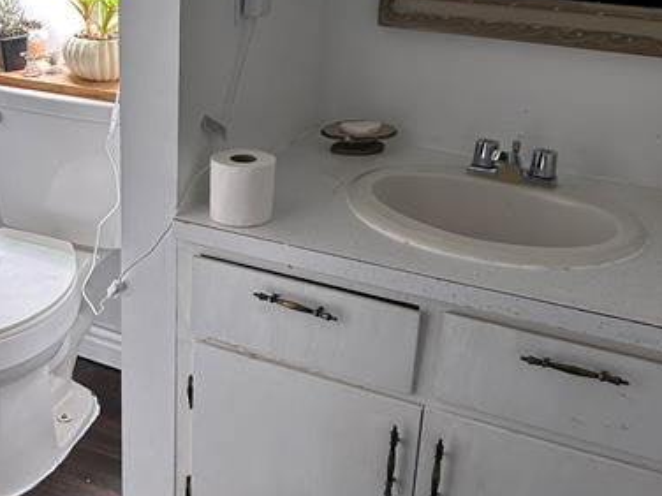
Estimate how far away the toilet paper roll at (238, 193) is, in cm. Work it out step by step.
Edges: (242, 148), (242, 228)
Real size ≈ 13.4 cm
Size in the image = 228 - 148 = 80 px
Focal length ≈ 1080 px
Distance = focal length * real size / size in the image = 1080 * 13.4 / 80 = 180.9 cm
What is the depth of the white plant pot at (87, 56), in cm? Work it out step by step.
Edges: (63, 59), (119, 59)
Real size ≈ 12.5 cm
Size in the image = 119 - 63 = 56 px
Distance = focal length * real size / size in the image = 1080 * 12.5 / 56 = 241.1 cm
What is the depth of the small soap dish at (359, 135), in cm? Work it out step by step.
Edges: (321, 136), (397, 136)
Real size ≈ 15.2 cm
Size in the image = 397 - 321 = 76 px
Distance = focal length * real size / size in the image = 1080 * 15.2 / 76 = 216.0 cm
